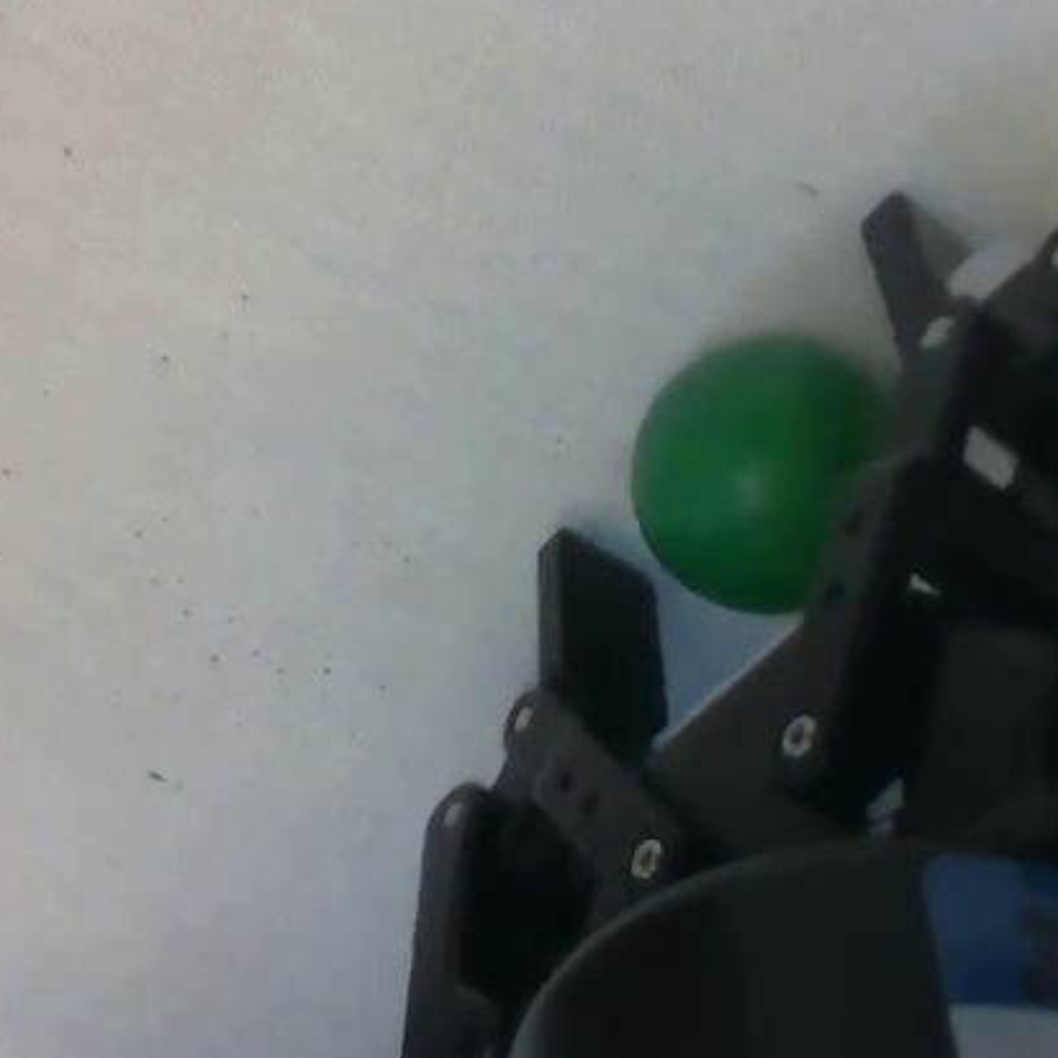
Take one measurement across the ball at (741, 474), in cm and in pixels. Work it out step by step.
Physical size ≈ 4.2 cm
Edge pixels: (686, 586), (810, 337)
Apparent size = √((810 - 686)² + (586 - 337)²) = 278 px
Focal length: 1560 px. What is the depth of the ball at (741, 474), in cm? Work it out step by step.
Distance from the camera = focal length · physical size / apparent size = 1560 · 4.2 / 278 = 23.6 cm
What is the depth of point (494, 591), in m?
0.29
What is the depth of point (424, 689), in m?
0.30
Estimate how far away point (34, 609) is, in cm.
29.5
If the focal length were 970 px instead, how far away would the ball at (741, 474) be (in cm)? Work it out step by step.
Distance from the camera = focal length · physical size / apparent size = 970 · 4.2 / 278 = 14.7 cm
